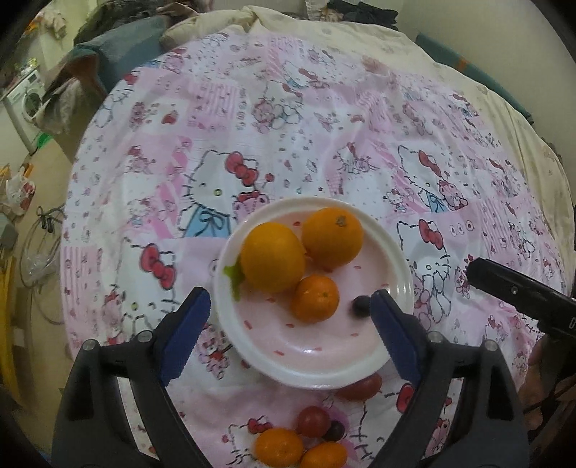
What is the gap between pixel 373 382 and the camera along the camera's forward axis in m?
0.155

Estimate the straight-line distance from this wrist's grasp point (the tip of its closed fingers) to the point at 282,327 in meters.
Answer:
0.087

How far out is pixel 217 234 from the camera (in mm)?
223

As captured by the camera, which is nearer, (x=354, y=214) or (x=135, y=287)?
(x=135, y=287)

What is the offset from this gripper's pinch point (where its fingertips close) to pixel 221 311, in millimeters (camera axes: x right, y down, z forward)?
(-57, 34, 43)

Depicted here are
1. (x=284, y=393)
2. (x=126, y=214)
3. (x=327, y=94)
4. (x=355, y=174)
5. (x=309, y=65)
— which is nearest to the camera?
(x=284, y=393)

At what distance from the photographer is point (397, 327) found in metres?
0.078

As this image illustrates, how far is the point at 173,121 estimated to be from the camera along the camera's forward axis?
0.921 feet

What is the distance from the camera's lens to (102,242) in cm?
19.0

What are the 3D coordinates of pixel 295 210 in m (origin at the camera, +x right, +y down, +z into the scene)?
(0.006, -0.023, 0.244)

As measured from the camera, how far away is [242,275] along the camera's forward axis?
8.14 inches

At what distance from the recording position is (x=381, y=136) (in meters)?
0.350

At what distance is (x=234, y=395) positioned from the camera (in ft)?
0.498

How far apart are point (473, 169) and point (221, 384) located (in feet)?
1.835

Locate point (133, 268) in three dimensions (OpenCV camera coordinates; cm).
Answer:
(-14.8, 3.5, 17.0)

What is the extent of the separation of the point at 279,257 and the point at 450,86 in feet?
3.289

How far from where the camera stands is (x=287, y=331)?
0.640 feet

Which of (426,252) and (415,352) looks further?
(426,252)

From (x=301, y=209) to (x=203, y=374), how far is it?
0.644 feet

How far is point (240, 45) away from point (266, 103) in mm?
301

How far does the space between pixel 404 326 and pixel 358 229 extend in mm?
139

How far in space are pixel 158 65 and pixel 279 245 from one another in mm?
402

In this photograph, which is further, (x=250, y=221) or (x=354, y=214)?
(x=354, y=214)

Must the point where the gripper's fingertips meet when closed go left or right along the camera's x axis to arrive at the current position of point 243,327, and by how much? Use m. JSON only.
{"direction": "left", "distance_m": 0.040}

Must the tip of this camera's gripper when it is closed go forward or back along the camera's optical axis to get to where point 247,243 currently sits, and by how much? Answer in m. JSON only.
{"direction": "forward", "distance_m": 0.055}

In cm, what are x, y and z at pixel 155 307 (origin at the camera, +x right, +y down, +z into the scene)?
(-11.8, 6.8, 16.1)

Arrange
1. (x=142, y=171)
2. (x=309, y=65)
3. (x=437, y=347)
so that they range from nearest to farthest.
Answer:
1. (x=437, y=347)
2. (x=142, y=171)
3. (x=309, y=65)
